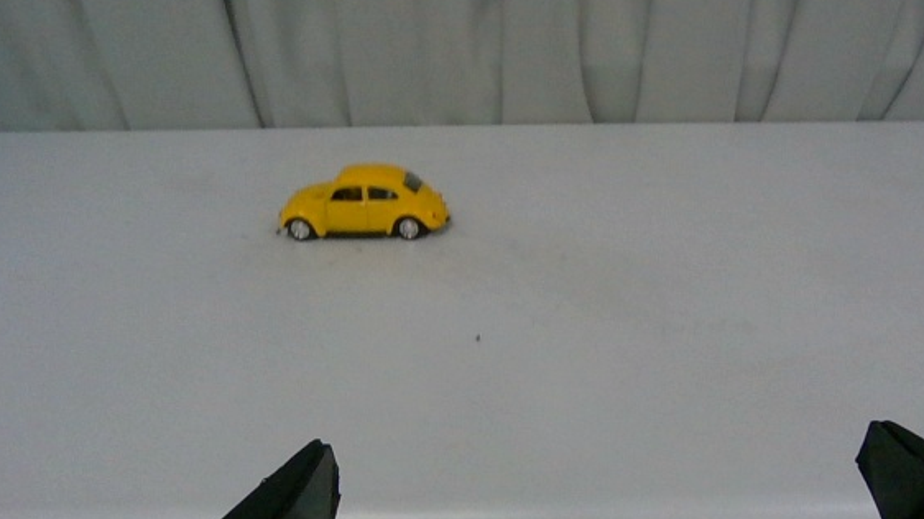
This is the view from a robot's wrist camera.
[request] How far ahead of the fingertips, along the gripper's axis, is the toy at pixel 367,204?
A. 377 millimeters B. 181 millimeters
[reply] A
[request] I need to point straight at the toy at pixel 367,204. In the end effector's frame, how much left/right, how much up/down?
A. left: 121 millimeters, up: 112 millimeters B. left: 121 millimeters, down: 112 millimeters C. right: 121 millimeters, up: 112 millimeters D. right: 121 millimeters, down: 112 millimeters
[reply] B
